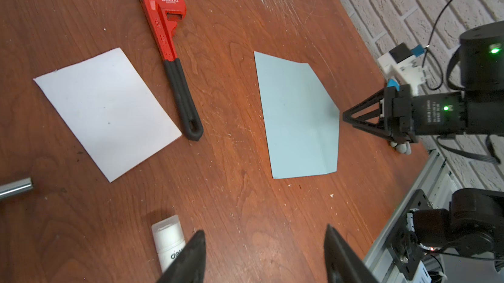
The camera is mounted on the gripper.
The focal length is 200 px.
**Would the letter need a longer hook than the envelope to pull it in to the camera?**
No.

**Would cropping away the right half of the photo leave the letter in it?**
Yes.

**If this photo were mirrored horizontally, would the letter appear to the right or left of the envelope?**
Right.

